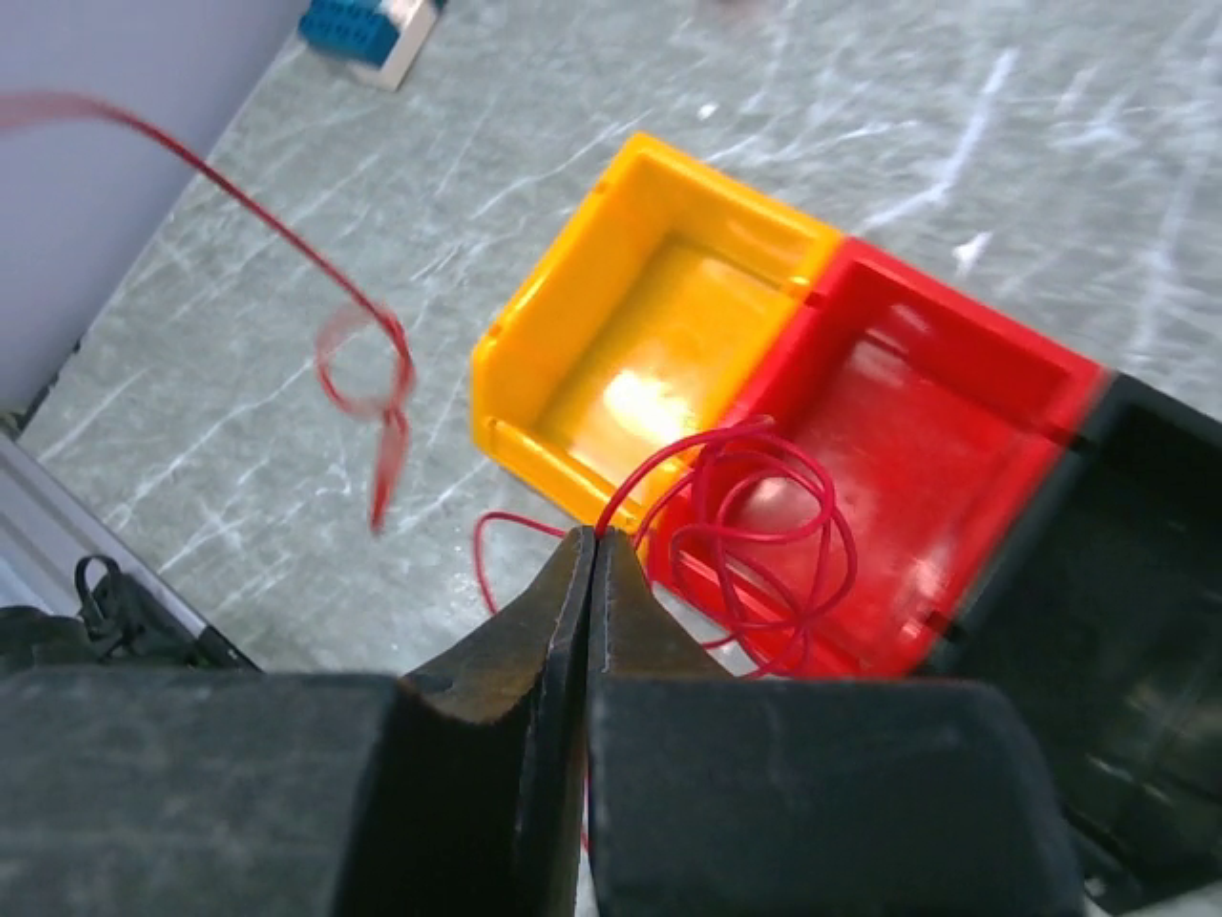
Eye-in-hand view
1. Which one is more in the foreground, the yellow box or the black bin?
The black bin.
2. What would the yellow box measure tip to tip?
Around 18.1 centimetres.
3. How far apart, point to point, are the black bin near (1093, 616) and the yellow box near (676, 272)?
Around 27.5 centimetres.
